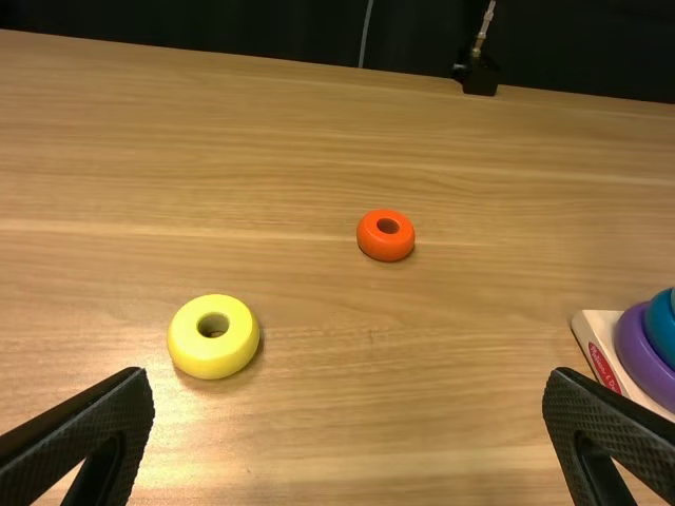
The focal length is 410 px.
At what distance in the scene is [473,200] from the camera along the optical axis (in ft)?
1.236

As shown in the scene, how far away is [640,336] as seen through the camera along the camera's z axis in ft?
0.758

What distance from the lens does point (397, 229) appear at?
30.7 cm

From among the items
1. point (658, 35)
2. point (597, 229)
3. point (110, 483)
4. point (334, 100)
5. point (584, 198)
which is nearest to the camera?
point (110, 483)

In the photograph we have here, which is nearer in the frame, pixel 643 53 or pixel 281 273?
pixel 281 273

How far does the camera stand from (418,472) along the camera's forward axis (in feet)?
0.656

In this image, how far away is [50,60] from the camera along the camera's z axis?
0.462m

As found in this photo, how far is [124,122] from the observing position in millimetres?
391

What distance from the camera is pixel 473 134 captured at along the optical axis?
47.6cm

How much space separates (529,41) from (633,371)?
603 millimetres

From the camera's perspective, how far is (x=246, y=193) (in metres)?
0.339

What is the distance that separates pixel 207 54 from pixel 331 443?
1.696 feet

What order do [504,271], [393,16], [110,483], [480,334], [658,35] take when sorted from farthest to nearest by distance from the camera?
[658,35] > [393,16] > [504,271] > [480,334] > [110,483]

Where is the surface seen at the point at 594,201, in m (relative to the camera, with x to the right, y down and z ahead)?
(0.251, -0.049, 0.406)

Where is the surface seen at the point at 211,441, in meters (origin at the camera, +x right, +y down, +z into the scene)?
(-0.062, 0.092, 0.197)

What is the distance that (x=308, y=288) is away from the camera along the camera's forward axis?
275 mm

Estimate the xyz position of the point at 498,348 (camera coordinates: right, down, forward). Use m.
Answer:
(0.100, 0.062, 0.261)

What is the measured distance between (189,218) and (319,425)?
181 mm

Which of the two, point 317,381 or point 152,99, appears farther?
point 152,99

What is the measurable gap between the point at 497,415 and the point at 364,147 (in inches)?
11.11

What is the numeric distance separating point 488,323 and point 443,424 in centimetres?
8.3

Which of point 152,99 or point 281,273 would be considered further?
point 152,99

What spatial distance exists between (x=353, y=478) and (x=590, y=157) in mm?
453
